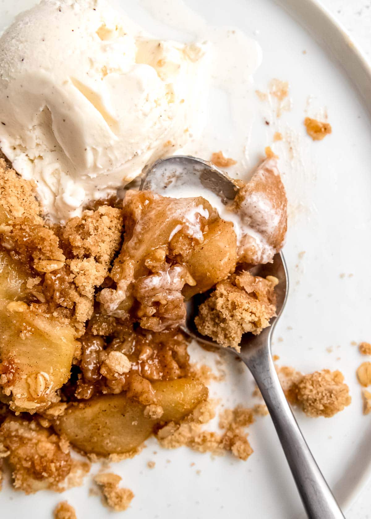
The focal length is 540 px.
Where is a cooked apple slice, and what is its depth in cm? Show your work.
Position in the image: (126, 416)
Edges: (60, 433), (207, 390)
Span in pixels = √((207 − 60)² + (433 − 390)²) = 153 px
Actual span ≈ 4.5 cm
Depth = focal length × actual span / span in pixels = 540 × 4.5 / 153 = 15.9 cm
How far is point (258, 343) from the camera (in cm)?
16.2
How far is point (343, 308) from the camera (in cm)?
17.0
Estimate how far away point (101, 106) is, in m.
0.15
